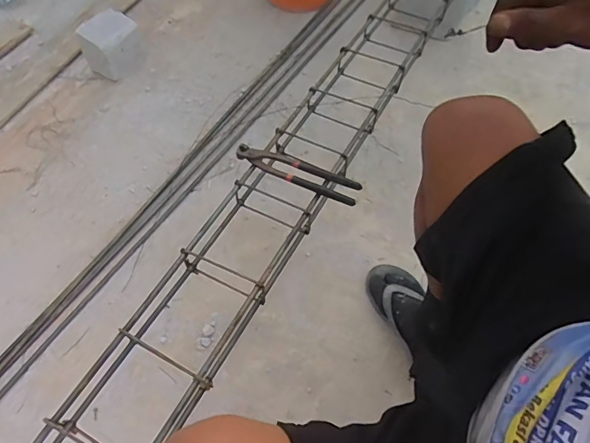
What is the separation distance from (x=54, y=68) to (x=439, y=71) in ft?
3.552

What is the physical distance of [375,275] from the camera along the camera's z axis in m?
0.912

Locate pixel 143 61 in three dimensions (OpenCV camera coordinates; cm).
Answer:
(-44.5, -46.9, 130.7)

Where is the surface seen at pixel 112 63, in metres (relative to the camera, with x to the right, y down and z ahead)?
(-0.510, -0.443, 1.251)

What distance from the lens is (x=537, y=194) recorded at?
469 millimetres

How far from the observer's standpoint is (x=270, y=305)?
0.876 meters

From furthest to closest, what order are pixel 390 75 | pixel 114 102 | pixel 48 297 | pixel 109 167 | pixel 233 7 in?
pixel 233 7
pixel 114 102
pixel 109 167
pixel 390 75
pixel 48 297

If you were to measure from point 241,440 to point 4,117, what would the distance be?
1.225 m

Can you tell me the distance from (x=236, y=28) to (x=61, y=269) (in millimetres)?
895

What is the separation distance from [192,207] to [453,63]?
2.644ft

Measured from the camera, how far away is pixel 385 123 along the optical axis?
1190 mm

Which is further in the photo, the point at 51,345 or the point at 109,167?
the point at 109,167

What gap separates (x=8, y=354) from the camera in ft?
2.726

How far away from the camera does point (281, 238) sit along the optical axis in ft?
3.175

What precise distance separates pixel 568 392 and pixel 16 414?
0.867 metres

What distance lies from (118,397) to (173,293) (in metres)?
0.208

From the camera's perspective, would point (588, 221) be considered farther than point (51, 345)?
No

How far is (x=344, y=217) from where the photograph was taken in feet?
3.330

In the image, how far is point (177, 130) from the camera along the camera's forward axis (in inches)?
46.08

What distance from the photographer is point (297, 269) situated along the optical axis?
93.9 cm

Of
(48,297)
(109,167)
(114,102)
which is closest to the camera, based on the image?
(48,297)

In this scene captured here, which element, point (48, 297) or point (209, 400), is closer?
point (209, 400)

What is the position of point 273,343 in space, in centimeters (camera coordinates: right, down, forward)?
(-4.1, 23.0, 83.9)
